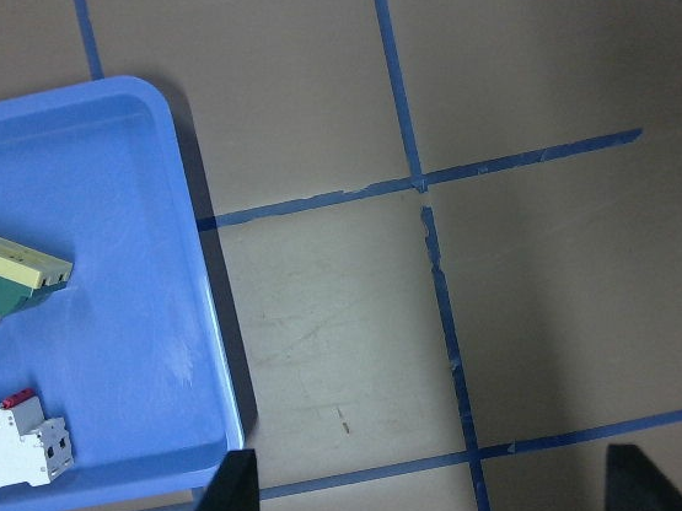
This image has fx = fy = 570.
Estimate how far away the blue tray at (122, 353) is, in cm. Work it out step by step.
Real span ~ 32.8 cm
Edges: (46, 92), (118, 500)
Span in the image = sqrt((118 - 46)**2 + (500 - 92)**2) = 414 px
Depth = focal length * real span / span in the image = 570 * 32.8 / 414 = 45.2 cm
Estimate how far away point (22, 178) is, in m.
0.47
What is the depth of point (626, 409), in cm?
48.0
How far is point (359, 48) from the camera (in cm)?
45.7
